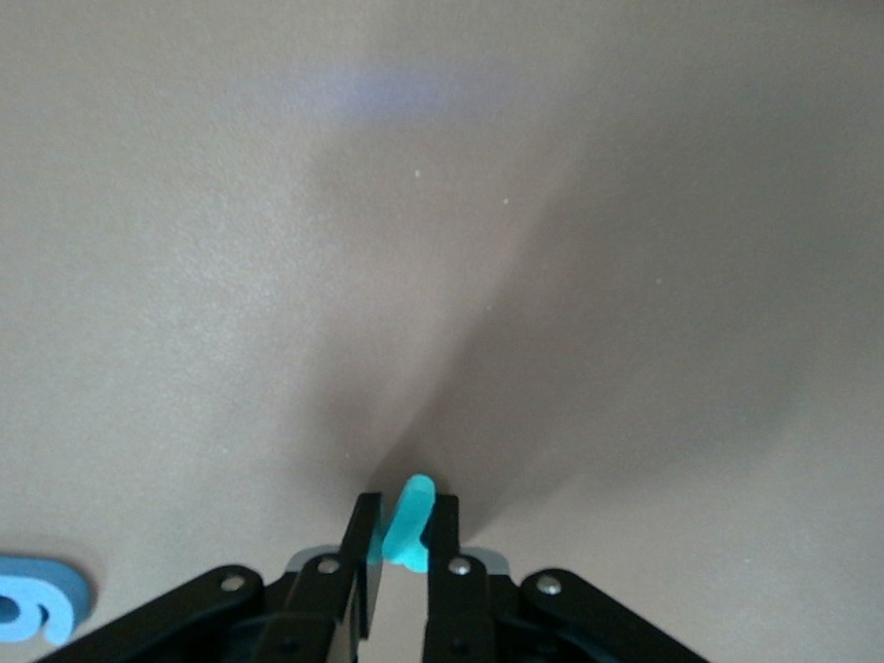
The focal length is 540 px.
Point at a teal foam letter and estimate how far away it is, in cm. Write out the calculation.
Pixel: (412, 515)
Endpoints: (403, 565), (413, 476)
Size in the image = √((413 - 403)² + (565 - 476)²) = 90 px
Real size ≈ 2.4 cm
Distance = focal length · real size / size in the image = 540 · 2.4 / 90 = 14.4 cm
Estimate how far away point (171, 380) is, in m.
0.150
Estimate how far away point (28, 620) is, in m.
0.159
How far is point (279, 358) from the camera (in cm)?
14.8
